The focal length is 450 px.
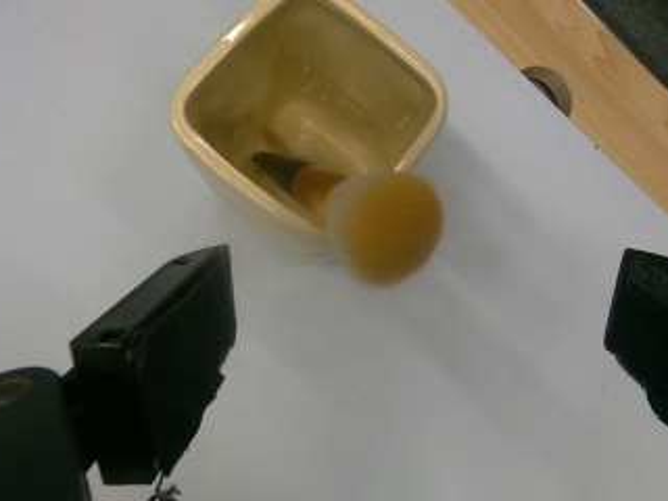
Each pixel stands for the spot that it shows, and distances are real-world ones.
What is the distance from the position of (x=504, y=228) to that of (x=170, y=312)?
25.3 centimetres

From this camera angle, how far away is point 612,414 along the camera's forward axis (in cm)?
27.8

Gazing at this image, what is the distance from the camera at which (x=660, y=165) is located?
0.33 metres

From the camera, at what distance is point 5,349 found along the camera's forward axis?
24.6cm

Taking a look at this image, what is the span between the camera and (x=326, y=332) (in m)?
0.27

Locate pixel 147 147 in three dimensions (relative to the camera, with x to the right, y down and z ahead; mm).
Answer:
(-105, -58, 265)

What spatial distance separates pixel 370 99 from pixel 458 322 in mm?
143

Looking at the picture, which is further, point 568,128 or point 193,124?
point 568,128

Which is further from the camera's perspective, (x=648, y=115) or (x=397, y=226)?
(x=648, y=115)

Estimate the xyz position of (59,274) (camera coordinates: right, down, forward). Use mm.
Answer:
(-145, 13, 253)

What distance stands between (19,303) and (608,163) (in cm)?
36.8

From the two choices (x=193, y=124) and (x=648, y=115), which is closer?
(x=193, y=124)

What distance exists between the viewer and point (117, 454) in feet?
0.23

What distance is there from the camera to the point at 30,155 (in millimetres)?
258

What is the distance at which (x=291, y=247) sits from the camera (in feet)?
0.85

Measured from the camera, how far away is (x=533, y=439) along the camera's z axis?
0.27 metres

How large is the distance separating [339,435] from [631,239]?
0.23 meters

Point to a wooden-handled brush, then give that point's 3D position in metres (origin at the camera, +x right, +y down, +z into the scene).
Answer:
(349, 203), at (0.004, -0.011, 0.111)
